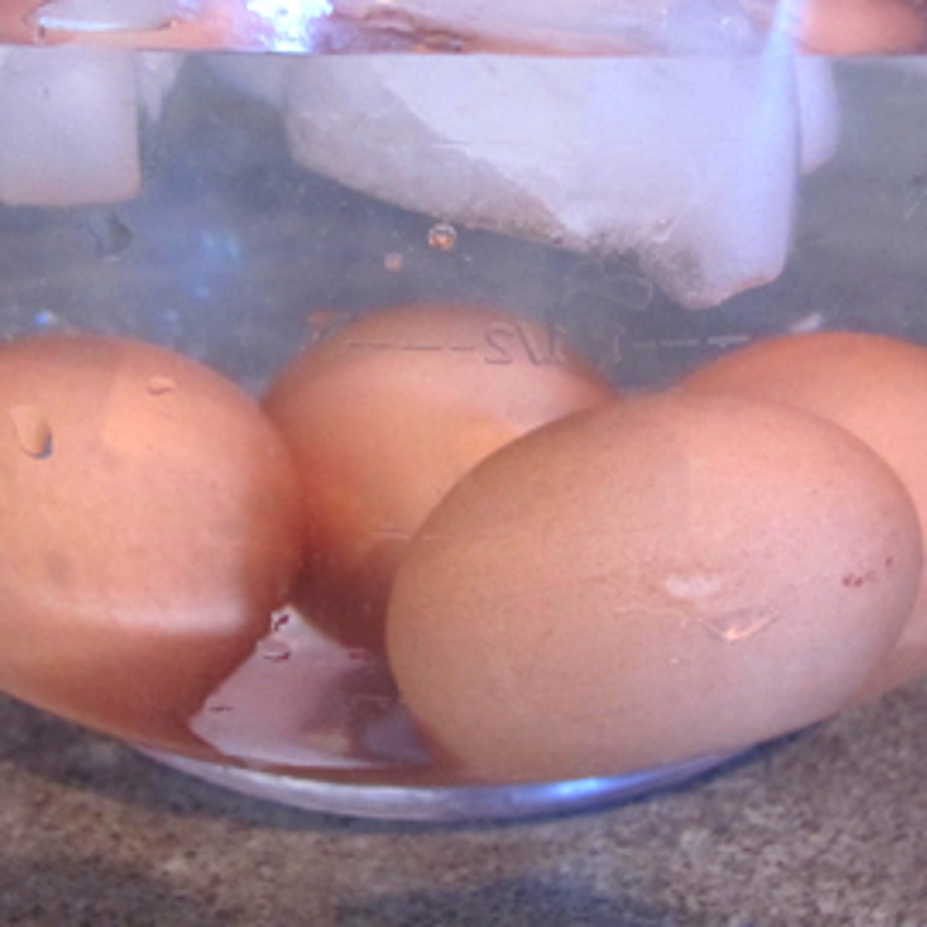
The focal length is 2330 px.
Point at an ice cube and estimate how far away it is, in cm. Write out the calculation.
Location: (575, 152)
Endpoints: (290, 111), (794, 187)
Size in the image = √((794 - 290)² + (187 - 111)²) = 510 px
Physical size ≈ 5.3 cm
Depth = focal length · physical size / size in the image = 2330 · 5.3 / 510 = 24.2 cm
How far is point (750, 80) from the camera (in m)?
0.244
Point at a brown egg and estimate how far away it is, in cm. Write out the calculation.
Location: (650, 592)
Endpoints: (396, 660), (911, 516)
Size in the image = √((911 - 396)² + (660 - 516)²) = 535 px
Physical size ≈ 5.7 cm
Depth = focal length · physical size / size in the image = 2330 · 5.7 / 535 = 24.8 cm
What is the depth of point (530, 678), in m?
0.249
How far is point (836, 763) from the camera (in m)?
0.313
